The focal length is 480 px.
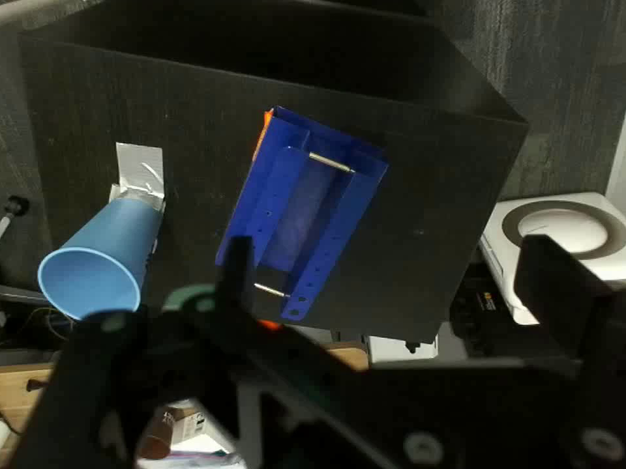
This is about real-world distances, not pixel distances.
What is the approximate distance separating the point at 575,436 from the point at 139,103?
54.9 centimetres

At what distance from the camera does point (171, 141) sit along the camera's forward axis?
554 mm

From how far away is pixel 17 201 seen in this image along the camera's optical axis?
5.282 feet

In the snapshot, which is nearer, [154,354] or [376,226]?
[154,354]

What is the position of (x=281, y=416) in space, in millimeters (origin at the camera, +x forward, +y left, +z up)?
(100, 7, -38)

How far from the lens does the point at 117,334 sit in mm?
100

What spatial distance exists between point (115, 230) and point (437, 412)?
0.481 metres

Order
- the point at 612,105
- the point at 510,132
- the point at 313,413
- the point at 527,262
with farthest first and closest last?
the point at 612,105 > the point at 510,132 > the point at 527,262 > the point at 313,413

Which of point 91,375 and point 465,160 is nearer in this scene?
point 91,375

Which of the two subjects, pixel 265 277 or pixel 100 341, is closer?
pixel 100 341

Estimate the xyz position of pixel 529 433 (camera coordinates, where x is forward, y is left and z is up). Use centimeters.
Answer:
(7.8, -3.5, -3.3)

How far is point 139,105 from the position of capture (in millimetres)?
535

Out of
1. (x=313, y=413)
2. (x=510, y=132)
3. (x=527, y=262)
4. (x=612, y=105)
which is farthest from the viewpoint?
(x=612, y=105)

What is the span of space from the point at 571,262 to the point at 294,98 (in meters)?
0.428

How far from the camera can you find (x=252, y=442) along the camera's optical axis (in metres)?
0.100

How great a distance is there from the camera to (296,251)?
595 mm

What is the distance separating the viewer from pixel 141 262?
0.509 meters

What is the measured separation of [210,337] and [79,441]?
0.033 m

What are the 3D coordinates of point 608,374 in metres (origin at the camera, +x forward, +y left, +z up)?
(0.083, -0.051, -0.024)

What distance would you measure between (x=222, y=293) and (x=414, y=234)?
52.2cm

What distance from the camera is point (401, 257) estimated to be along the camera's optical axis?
64.0 centimetres

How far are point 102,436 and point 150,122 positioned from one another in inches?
20.39

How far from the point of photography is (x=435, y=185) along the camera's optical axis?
581 millimetres
